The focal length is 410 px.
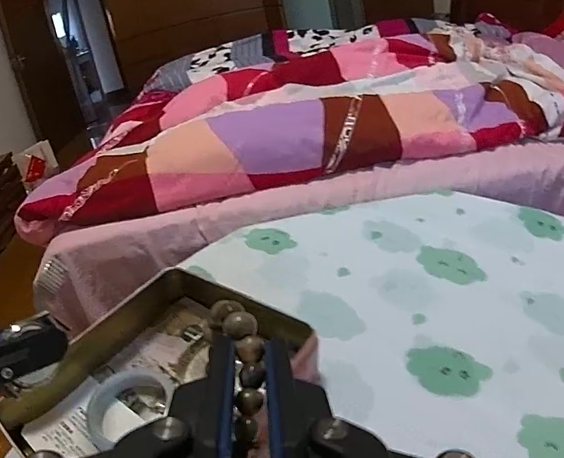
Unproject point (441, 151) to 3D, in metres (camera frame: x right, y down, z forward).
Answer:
(0.369, -0.180, 0.883)

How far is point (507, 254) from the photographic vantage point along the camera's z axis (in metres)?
0.35

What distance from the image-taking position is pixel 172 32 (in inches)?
112.72

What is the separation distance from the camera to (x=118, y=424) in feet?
0.83

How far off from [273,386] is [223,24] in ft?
10.71

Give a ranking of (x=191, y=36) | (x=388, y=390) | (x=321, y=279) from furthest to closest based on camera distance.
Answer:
(x=191, y=36) → (x=321, y=279) → (x=388, y=390)

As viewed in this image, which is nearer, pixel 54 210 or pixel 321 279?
pixel 321 279

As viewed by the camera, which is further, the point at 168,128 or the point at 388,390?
the point at 168,128

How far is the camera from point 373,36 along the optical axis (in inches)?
73.32

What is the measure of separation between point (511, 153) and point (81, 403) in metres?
1.00

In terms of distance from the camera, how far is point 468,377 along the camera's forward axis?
10.22 inches

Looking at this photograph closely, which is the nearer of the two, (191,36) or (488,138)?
(488,138)

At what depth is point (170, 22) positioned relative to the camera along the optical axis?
9.223ft

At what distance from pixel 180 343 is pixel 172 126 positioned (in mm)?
816

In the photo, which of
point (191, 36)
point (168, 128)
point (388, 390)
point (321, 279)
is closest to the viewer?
point (388, 390)

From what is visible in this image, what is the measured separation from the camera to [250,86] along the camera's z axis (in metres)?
1.06

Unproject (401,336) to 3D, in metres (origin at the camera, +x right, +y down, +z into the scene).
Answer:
(0.096, 0.084, 0.306)

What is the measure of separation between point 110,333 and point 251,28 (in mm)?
3110

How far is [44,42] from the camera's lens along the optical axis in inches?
120.80

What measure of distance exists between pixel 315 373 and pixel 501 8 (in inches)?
92.54

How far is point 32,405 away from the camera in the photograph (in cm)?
24.2

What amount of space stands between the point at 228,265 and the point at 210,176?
18.48 inches

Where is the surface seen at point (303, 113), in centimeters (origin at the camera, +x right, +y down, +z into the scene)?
(5.0, -25.8, 88.9)
